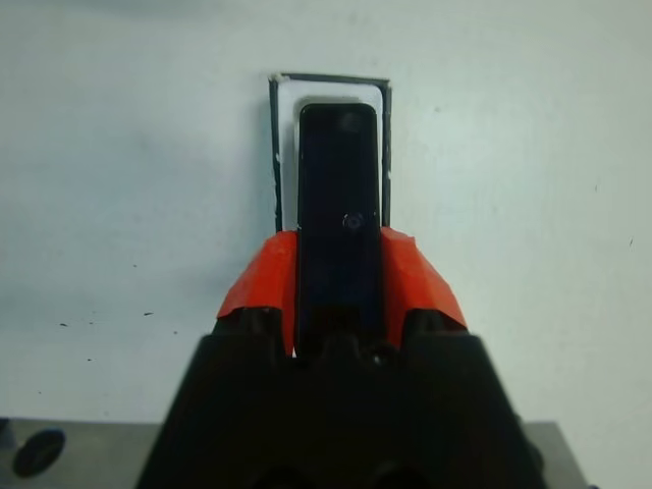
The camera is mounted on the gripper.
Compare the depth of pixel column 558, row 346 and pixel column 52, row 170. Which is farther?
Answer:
Pixel column 558, row 346.
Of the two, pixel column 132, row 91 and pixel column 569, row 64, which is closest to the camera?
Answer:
Pixel column 132, row 91.
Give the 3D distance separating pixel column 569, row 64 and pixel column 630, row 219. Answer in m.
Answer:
Approximately 0.096 m.
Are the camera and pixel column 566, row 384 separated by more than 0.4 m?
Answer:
No.
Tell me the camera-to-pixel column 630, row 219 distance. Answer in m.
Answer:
Approximately 0.178 m.
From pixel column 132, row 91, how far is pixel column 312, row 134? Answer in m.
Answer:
Approximately 0.085 m.
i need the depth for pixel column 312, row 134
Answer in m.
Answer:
Approximately 0.112 m.
